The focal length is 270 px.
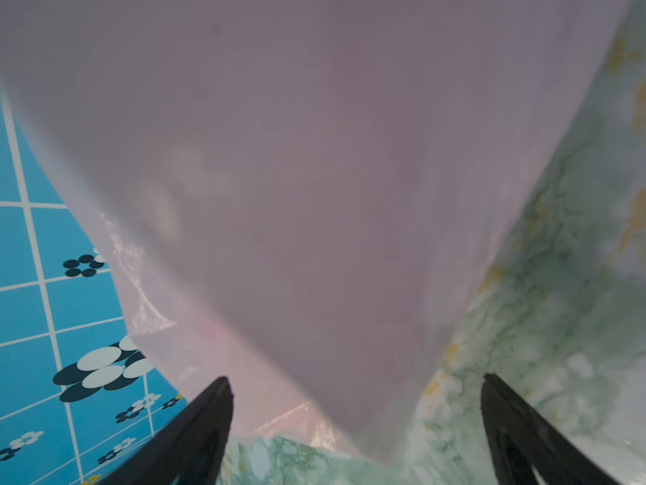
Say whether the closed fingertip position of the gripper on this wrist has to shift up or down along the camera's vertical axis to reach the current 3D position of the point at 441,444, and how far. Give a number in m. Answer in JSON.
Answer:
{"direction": "down", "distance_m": 0.060}

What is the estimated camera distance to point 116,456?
75.7 centimetres

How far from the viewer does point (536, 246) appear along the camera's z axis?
98mm

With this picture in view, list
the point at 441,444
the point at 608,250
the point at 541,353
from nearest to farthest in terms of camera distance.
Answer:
the point at 608,250 → the point at 541,353 → the point at 441,444

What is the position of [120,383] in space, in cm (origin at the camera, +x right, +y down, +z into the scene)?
(-39.1, 25.8, 59.0)

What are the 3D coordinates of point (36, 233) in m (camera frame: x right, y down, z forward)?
(-0.314, -0.011, 0.343)

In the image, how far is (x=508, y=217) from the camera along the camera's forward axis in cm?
10.4

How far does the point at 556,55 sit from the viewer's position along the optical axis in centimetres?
8.3

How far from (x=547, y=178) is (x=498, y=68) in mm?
45

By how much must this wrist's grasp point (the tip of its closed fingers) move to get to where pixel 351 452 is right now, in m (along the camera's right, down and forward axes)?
(0.012, 0.106, 0.120)

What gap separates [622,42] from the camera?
7.1 cm

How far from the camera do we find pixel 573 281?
0.09m

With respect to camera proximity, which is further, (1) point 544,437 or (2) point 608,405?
(2) point 608,405

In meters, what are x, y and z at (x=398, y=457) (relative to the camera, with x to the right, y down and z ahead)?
(0.051, 0.133, 0.178)

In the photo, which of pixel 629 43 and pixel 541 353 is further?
pixel 541 353

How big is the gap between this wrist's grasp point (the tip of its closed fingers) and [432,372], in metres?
0.07

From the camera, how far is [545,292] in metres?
0.10

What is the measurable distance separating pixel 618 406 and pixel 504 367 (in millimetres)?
37

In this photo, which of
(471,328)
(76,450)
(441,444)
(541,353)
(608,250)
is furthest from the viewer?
(76,450)

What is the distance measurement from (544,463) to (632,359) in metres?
0.06

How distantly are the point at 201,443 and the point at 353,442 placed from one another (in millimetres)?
163

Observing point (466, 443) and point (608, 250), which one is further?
point (466, 443)

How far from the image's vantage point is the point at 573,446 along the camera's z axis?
5.9cm

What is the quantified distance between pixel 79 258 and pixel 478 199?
46.7 centimetres

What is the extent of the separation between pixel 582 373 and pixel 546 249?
46 millimetres

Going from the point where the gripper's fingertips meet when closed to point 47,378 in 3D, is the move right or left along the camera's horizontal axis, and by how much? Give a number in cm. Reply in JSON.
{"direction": "left", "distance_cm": 43.5}

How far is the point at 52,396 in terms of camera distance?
1.687 ft
